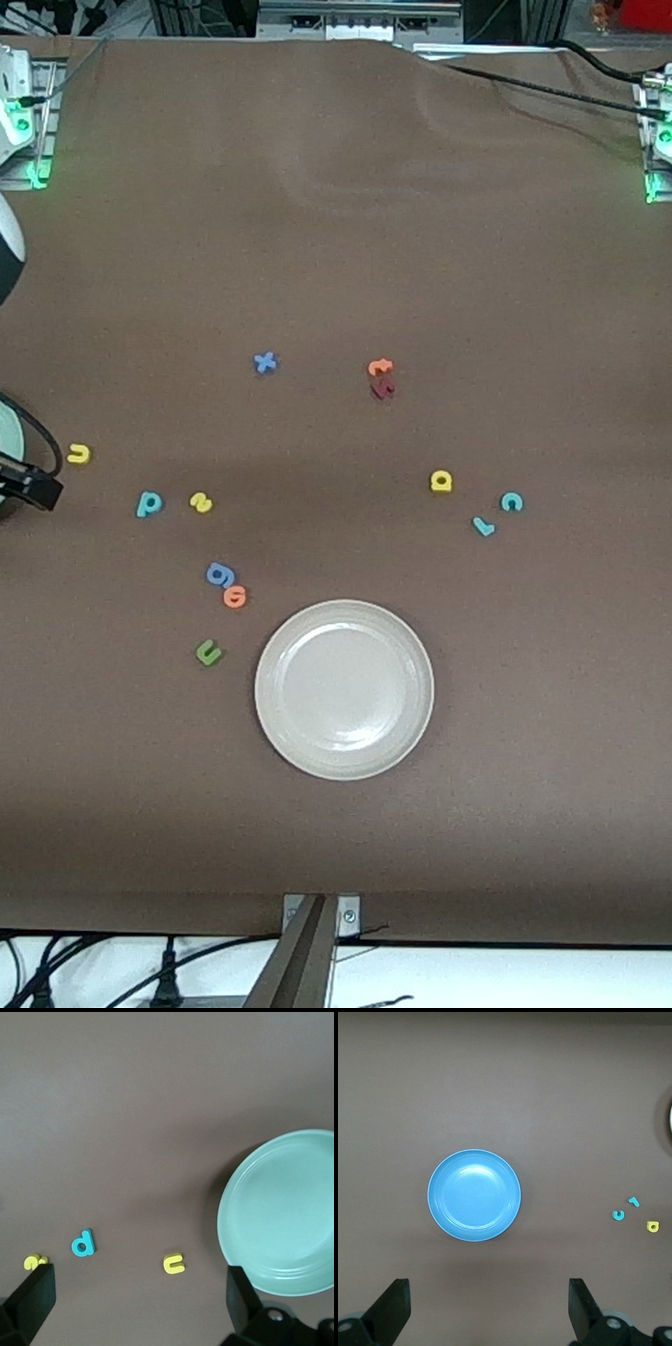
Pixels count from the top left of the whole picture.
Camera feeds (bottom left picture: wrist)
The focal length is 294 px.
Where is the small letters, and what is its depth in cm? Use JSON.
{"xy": [83, 1242], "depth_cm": 34.5}
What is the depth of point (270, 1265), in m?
0.358
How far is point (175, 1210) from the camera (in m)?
0.349
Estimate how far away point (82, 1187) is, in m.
0.339
